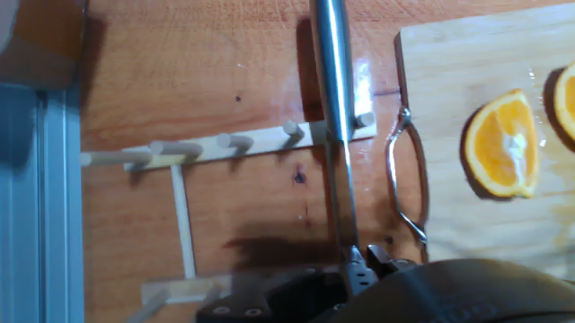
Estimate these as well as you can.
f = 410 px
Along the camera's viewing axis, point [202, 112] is 30 cm out.
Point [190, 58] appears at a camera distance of 30 cm.
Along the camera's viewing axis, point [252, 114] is 30 cm out.
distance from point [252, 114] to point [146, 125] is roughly 8 cm
